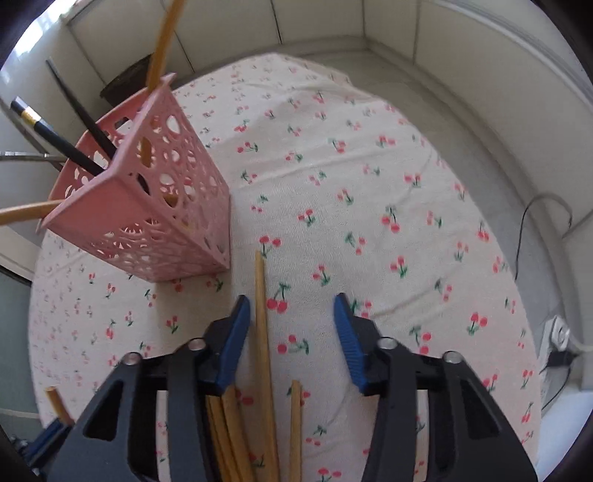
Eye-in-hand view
point (433, 172) or point (333, 345) farther away: Point (433, 172)
point (315, 234) or point (397, 292) farther away: Point (315, 234)
point (434, 328) or point (153, 344) farther away: Point (153, 344)
camera depth of point (331, 179): 16.0 cm
Distance (point (433, 172), point (153, 344)): 24.9 cm
dist point (333, 345) to point (434, 328): 6.2 cm
